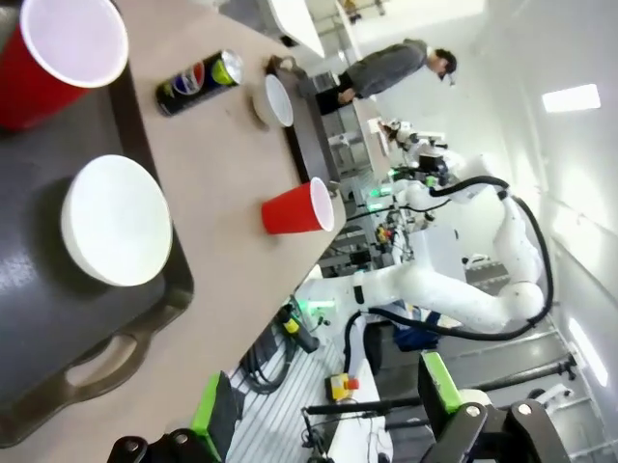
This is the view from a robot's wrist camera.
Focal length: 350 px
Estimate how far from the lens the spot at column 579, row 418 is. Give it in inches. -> 100.8
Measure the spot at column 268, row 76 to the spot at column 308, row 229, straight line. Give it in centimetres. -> 34.9
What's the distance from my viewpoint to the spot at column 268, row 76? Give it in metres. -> 0.695
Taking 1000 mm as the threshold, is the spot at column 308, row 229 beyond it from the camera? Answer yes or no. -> no
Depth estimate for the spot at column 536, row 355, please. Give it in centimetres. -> 365.6
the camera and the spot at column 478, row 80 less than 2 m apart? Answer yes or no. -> no
